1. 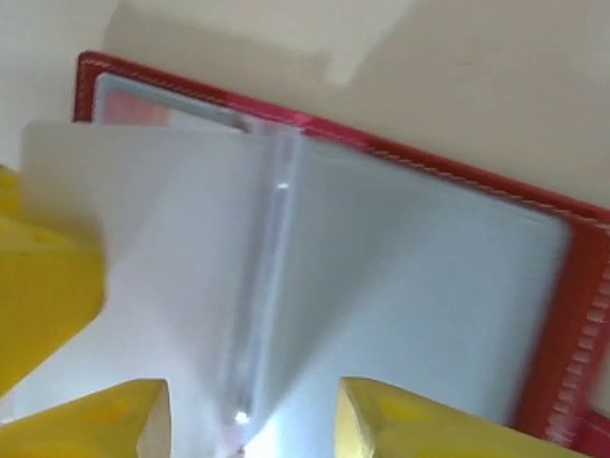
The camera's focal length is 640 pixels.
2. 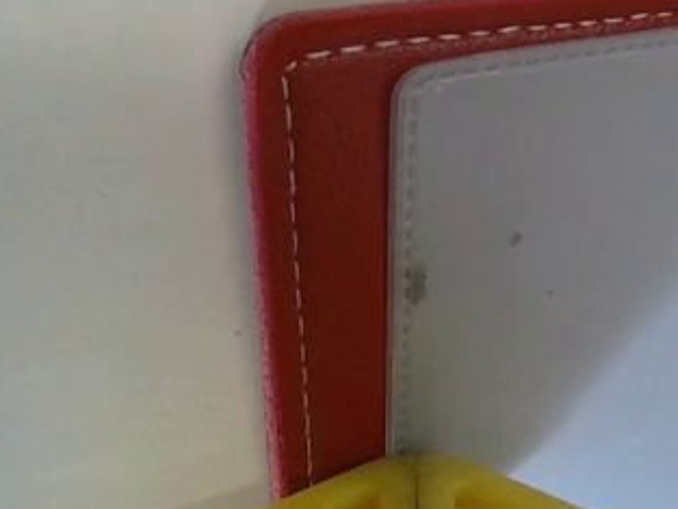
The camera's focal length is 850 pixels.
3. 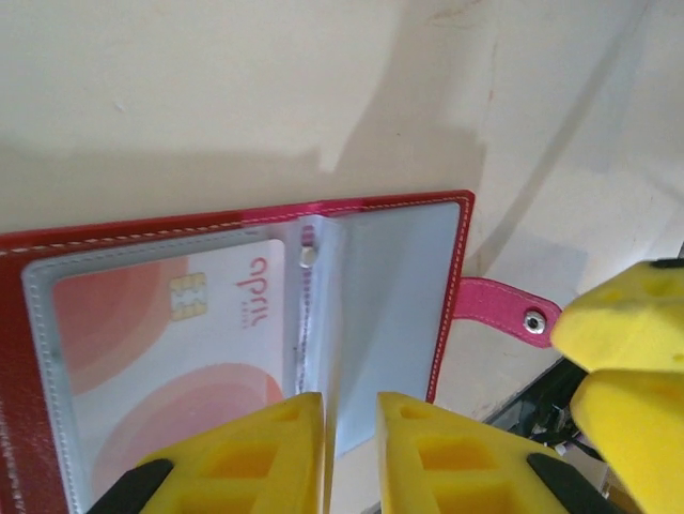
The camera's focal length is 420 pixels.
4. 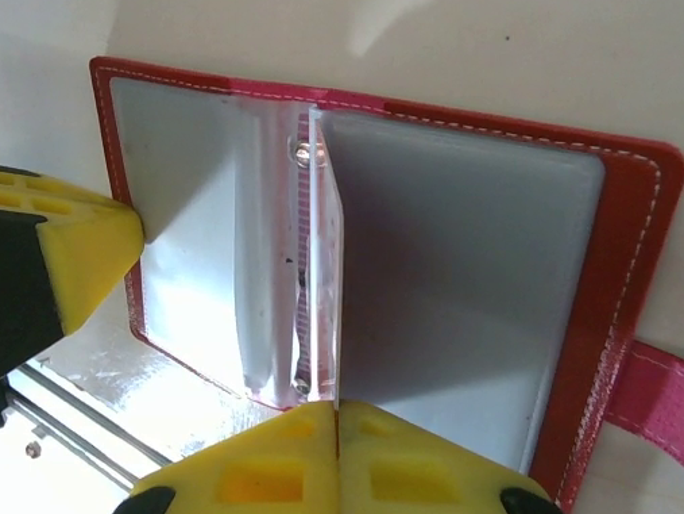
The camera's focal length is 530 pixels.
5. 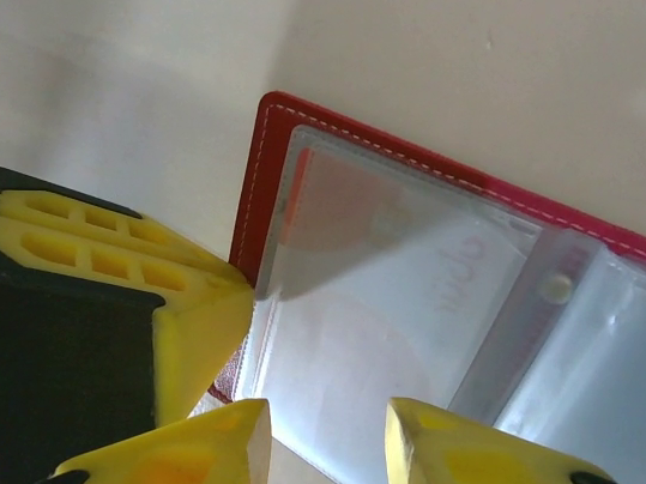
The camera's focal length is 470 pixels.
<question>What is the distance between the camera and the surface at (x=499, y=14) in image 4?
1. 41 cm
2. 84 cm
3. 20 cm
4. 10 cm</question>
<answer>4</answer>
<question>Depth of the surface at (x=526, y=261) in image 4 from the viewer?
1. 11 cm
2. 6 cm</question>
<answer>1</answer>
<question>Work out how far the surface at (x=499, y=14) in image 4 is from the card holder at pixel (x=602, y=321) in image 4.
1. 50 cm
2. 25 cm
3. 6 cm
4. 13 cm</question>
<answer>3</answer>
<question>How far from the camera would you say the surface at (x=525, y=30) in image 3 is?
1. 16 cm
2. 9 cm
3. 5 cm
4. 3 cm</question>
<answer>1</answer>
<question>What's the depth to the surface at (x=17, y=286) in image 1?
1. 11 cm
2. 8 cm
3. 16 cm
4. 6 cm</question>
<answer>1</answer>
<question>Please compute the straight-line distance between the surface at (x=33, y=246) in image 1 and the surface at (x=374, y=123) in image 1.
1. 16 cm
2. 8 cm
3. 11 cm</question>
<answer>2</answer>
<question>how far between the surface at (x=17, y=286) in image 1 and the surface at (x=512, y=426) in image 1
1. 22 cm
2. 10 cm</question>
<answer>2</answer>
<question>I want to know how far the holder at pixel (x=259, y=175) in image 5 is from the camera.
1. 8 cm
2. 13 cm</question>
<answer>2</answer>
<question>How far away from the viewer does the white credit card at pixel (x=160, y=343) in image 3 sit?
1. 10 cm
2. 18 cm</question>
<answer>1</answer>
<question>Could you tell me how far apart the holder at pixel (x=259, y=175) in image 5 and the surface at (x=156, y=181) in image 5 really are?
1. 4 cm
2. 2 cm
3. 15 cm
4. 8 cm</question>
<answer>1</answer>
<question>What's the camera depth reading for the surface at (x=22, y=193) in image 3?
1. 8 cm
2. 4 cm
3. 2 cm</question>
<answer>1</answer>
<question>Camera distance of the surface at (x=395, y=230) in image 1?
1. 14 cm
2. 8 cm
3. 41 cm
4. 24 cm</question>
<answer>1</answer>
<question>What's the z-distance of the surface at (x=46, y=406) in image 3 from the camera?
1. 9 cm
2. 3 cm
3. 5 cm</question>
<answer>1</answer>
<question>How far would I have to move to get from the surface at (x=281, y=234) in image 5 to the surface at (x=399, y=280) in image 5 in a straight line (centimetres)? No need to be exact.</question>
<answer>4 cm</answer>
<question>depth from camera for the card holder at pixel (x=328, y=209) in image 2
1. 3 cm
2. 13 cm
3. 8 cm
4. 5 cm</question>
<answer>3</answer>
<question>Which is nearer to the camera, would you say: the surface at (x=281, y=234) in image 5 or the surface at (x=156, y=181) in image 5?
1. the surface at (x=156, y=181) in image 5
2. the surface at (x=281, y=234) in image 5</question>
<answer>2</answer>
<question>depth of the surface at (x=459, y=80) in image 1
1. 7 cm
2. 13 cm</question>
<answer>2</answer>
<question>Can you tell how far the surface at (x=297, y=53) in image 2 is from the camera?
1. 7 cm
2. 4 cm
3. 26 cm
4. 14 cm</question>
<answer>1</answer>
